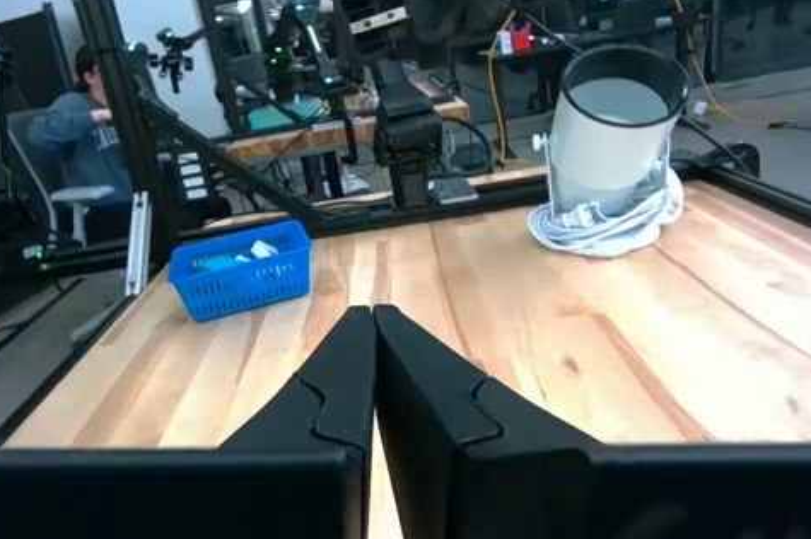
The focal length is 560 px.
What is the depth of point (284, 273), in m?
0.591
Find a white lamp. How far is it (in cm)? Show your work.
Position in the image: (615, 186)
Endpoints: (601, 254), (620, 47)
Span in pixels = √((620 − 601)² + (254 − 47)²) = 208 px
Physical span ≈ 20.6 cm
Distance from the camera = focal length × physical span / span in pixels = 560 × 20.6 / 208 = 55.5 cm
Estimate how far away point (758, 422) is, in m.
0.322
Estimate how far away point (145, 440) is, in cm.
41.3
